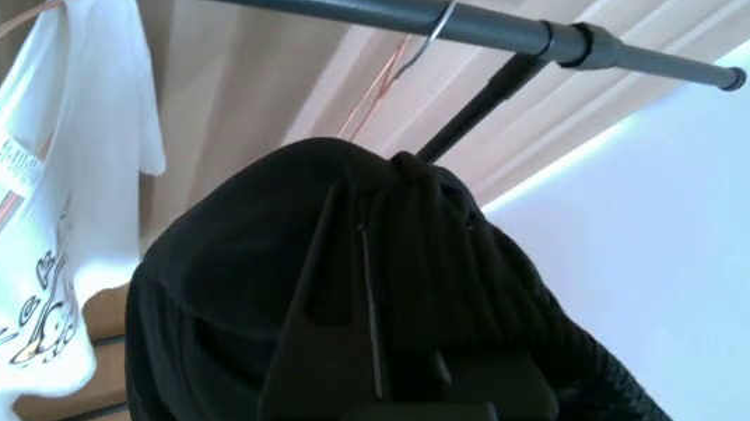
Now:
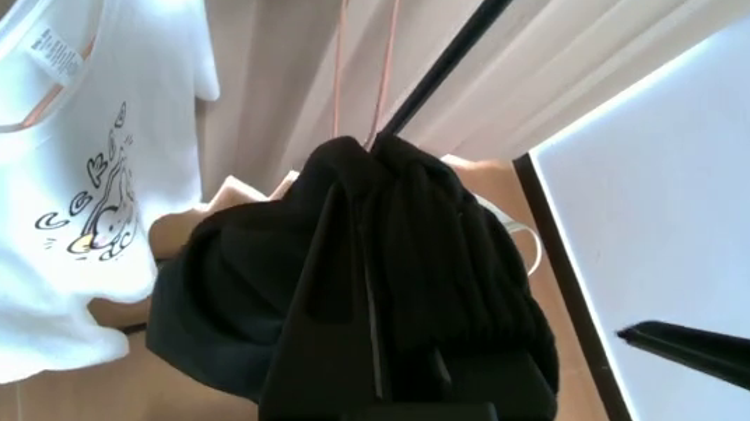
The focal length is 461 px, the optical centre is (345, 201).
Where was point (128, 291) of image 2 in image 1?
[65, 384]
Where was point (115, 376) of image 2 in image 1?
out of view
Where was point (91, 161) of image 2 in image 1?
[40, 262]
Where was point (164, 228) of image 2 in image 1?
[98, 305]
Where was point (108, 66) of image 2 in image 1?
[60, 160]
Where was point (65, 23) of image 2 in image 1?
[25, 129]
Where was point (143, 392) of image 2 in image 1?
out of view
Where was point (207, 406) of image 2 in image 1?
out of view
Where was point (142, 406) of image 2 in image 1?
out of view
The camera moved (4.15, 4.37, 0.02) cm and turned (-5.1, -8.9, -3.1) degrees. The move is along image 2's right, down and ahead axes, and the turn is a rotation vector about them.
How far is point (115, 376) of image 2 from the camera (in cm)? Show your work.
Match in image 1: out of view, so can't triangulate
Depth by eye ≈ 112.8 cm
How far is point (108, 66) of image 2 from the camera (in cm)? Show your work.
Match in image 1: (60, 160)
Lens distortion: small
With the camera's turn undone = (60, 160) rotated by (5.1, 8.9, 3.1) degrees = (152, 110)
Disparity in x = 152 - 108 = 44 px
Pixels from centre = 152 - 345 = -193 px
Depth = (focal length * move right - pixels from centre * move ahead) / disparity = (461 * 4.15 - (-193) * 0.02) / 44 = (1913.15 - (-3.86)) / 44 = 1917.01 / 44 = 43.6 cm
